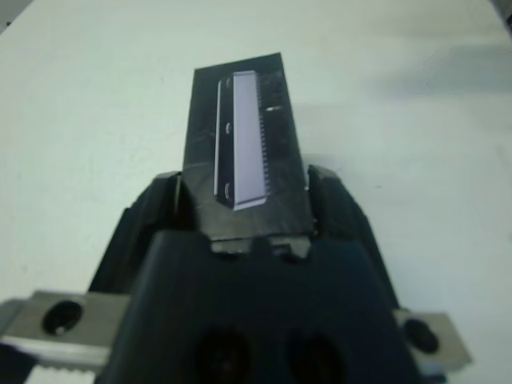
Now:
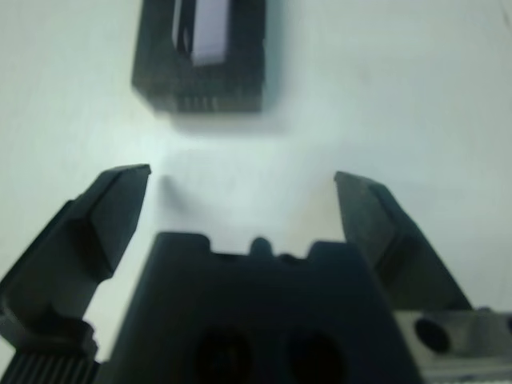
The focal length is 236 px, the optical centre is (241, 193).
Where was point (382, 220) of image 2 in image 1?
on the gripper
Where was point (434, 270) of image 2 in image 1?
on the gripper
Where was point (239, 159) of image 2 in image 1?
hidden
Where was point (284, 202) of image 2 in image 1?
out of view
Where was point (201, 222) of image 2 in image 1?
out of view
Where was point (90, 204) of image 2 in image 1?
on the gripper
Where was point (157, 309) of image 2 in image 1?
on the gripper
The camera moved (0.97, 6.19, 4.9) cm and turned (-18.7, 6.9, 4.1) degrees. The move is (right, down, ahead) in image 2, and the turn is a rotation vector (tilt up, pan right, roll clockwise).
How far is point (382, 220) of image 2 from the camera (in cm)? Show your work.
Same point in image 1: it moves with the camera, so can't triangulate
Depth ≈ 7.5 cm
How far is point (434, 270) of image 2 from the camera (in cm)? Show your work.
Same point in image 1: it moves with the camera, so can't triangulate
Depth ≈ 6.2 cm
